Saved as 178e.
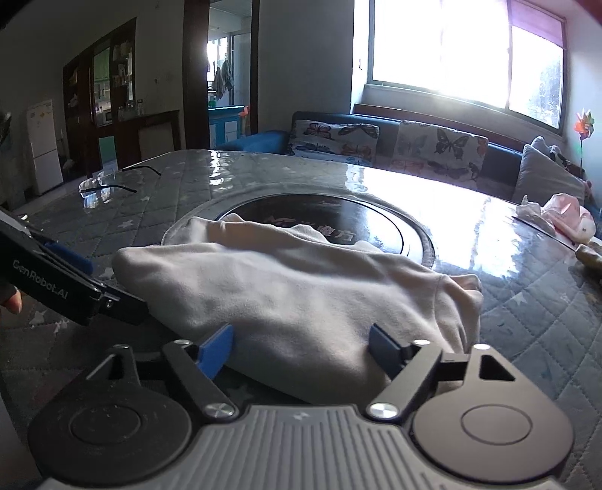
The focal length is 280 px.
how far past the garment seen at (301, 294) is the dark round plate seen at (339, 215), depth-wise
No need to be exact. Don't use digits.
eighteen centimetres
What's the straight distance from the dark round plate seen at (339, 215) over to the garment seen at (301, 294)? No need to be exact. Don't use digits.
twenty centimetres
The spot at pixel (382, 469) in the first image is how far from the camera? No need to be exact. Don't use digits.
four centimetres
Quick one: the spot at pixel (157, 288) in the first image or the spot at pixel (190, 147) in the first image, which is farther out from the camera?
the spot at pixel (190, 147) in the first image
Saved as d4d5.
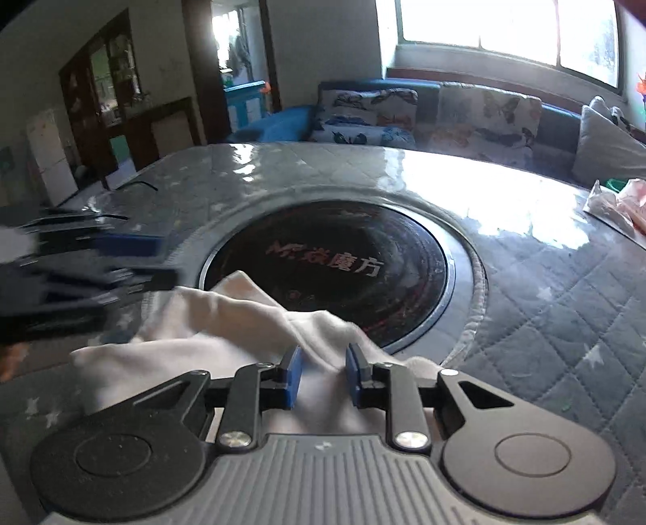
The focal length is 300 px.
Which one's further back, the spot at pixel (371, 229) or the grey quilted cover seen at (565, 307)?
the spot at pixel (371, 229)
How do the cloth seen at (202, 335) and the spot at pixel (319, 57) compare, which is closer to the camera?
the cloth seen at (202, 335)
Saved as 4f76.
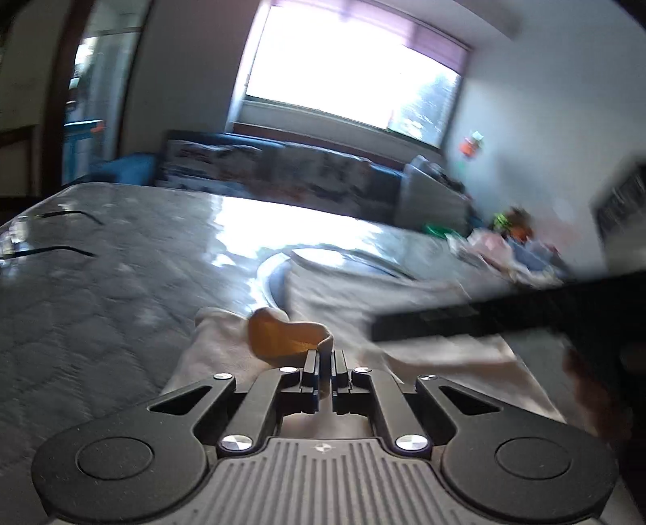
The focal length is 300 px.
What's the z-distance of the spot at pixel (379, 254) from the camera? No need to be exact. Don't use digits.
fifty-three centimetres
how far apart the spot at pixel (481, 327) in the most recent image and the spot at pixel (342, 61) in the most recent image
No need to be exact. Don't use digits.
two hundred ninety-seven centimetres
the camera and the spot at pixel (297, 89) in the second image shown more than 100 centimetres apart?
yep
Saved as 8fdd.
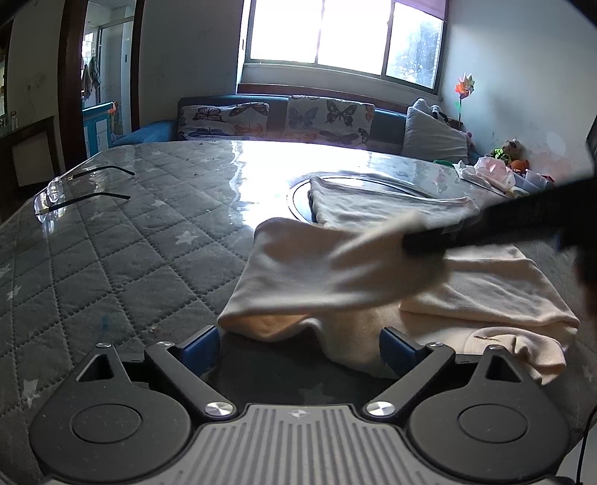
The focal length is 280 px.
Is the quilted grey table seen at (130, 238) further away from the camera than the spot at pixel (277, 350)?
yep
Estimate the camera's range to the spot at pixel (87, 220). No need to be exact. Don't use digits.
twenty-seven centimetres
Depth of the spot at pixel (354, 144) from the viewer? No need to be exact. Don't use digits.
one hundred seventy-eight centimetres
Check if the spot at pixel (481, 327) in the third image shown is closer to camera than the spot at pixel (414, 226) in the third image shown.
yep
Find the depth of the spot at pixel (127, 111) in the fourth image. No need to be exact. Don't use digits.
two hundred seventy-seven centimetres
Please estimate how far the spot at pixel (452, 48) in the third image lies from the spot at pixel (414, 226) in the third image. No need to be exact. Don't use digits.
two hundred seventeen centimetres
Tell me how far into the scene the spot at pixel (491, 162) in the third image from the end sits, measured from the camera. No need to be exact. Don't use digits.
one hundred thirty-five centimetres
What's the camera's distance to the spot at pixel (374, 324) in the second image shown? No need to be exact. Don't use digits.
twenty-two centimetres
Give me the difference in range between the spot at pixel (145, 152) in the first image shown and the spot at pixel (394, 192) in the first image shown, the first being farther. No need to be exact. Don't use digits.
two hundred twenty-one centimetres
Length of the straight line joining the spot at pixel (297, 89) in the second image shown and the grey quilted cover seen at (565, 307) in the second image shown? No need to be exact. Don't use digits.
two hundred seventeen centimetres
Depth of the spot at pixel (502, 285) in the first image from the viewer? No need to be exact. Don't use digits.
twenty-four centimetres
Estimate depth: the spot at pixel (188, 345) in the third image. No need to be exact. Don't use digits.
twenty-two centimetres
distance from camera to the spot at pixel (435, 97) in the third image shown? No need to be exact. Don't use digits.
two hundred fifty-one centimetres
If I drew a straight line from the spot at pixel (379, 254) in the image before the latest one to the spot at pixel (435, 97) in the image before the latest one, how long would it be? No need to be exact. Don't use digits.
two hundred ninety-one centimetres
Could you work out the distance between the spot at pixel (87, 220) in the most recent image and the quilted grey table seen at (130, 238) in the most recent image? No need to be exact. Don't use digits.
ten centimetres
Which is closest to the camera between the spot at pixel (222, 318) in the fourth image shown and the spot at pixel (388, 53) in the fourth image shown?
the spot at pixel (222, 318) in the fourth image shown
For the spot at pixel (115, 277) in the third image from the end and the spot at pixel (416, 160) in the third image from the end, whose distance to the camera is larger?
the spot at pixel (416, 160) in the third image from the end
